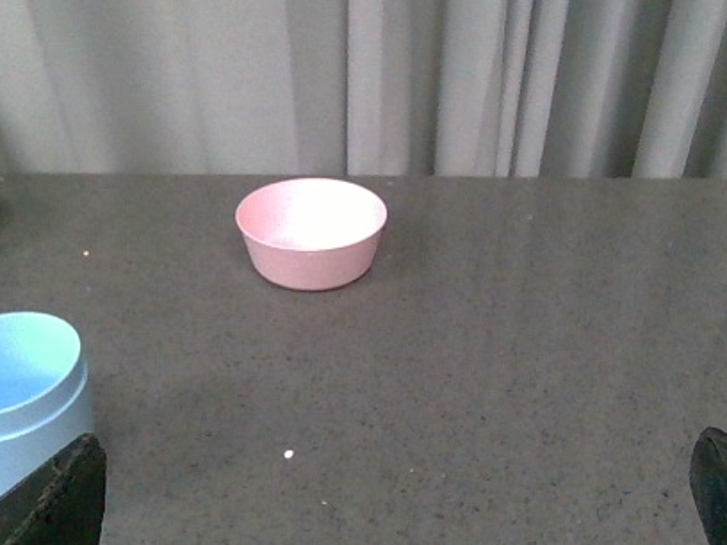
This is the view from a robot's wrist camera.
How far away does the point at (681, 510) sit from the point where this was shot?
[A] 38.4 cm [B] 81.7 cm
A

How far away does the point at (189, 29) sit from the point where this was shot?
[A] 67.1 cm [B] 130.5 cm
A

How far away does the point at (11, 45) sit from the point where this was shot?
[A] 24.4 cm [B] 14.8 cm [C] 66.8 cm [D] 40.4 cm
C

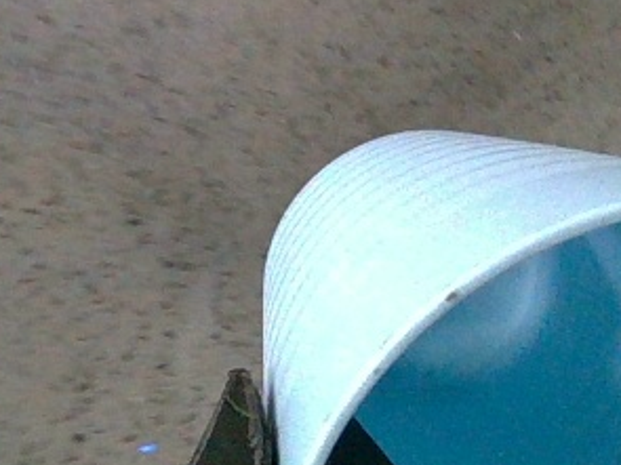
How far away does the point at (108, 152) sit from the point where this was shot?
[A] 42.7 cm [B] 21.1 cm
B

How far away does the point at (154, 285) sit from the point where this was shot?
[A] 45.1 cm [B] 21.0 cm
B

How far away does the point at (156, 175) sit from the point where this was shot?
[A] 9.1 cm [B] 13.9 cm [C] 21.3 cm [D] 32.7 cm
C

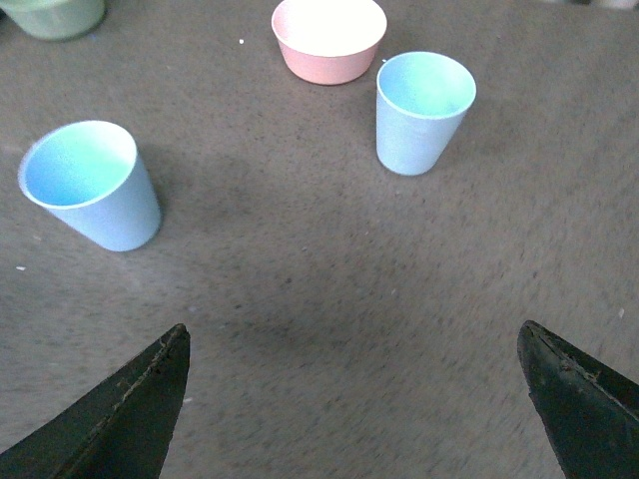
How far away does the point at (401, 265) sit from the point where this was shot?
[A] 32.1 cm [B] 58.2 cm [C] 17.7 cm
A

How far away does the point at (128, 373) sit from the point where this was shot?
[A] 7.8 cm [B] 15.7 cm
A

How far away does the point at (175, 321) sit from the point where this was shot?
[A] 48.1 cm [B] 29.5 cm
B

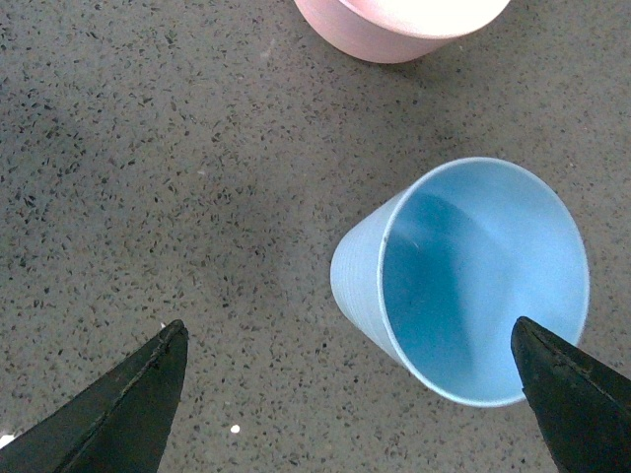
How far away does the point at (607, 18) sit from the point where this was shot?
[A] 99.2 cm [B] 27.0 cm [C] 41.7 cm [D] 64.3 cm
B

How far away does the point at (467, 58) sit from the point where this was shot?
[A] 23.2 cm [B] 11.0 cm
A

How far away does the point at (465, 318) sit from the point where this was shot?
[A] 26.4 cm [B] 16.4 cm
B

